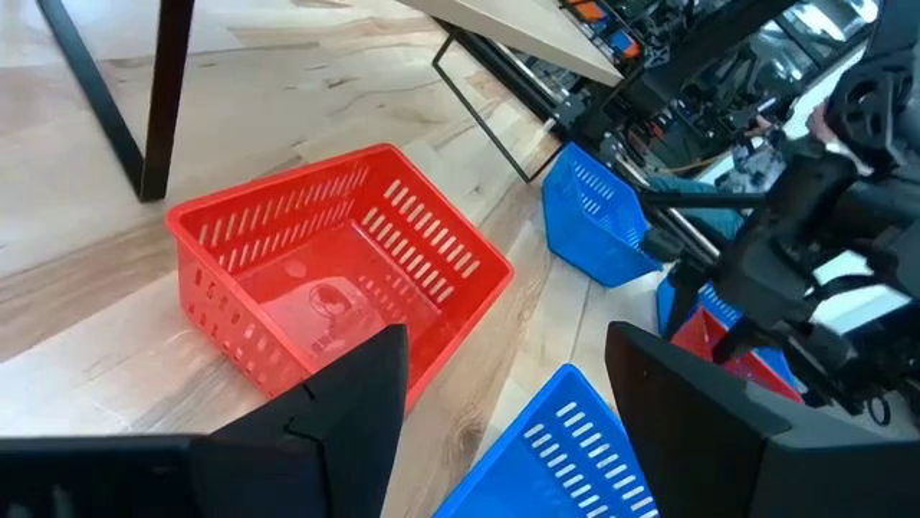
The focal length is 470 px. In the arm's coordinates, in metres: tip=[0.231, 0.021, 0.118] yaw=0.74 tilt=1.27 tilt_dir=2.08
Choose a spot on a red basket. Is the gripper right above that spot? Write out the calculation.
Red basket: pixel (329, 281)
Going straight down, the gripper lands: below the image
Offset right in the image ≈ -0.011 m
Offset up in the image ≈ 0.127 m
Image right, in the arm's axes = (cos(yaw), sin(yaw)) = (cos(0.74), sin(0.74)) = (0.738, 0.674)
Image up, in the arm's axes = (-sin(yaw), cos(yaw)) = (-0.674, 0.738)
Move = offset right × image right + offset up × image up = -0.011 × (0.738, 0.674) + 0.127 × (-0.674, 0.738) = (-0.094, 0.086) m
Target = tip + move = (0.231, 0.021) + (-0.094, 0.086) = (0.137, 0.107) m
Distance to move = √((-0.094)² + 0.086²) = 0.127 m
Lined up (within 0.02 m)? 0.127 ≥ 0.02, so no
